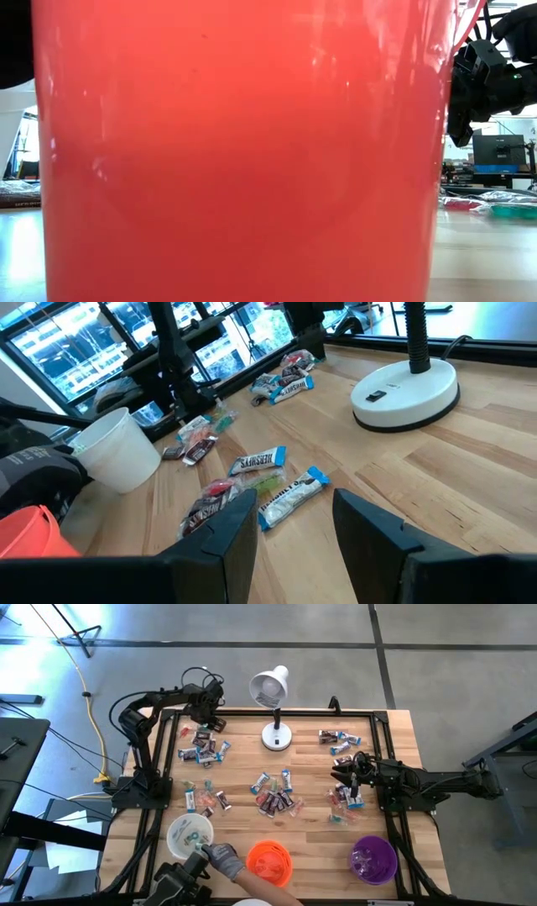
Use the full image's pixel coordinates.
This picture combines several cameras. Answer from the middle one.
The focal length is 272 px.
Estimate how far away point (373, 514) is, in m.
0.080
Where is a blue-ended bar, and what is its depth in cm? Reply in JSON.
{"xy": [289, 494], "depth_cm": 29.9}
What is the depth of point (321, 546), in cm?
24.7
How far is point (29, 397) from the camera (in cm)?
280.0
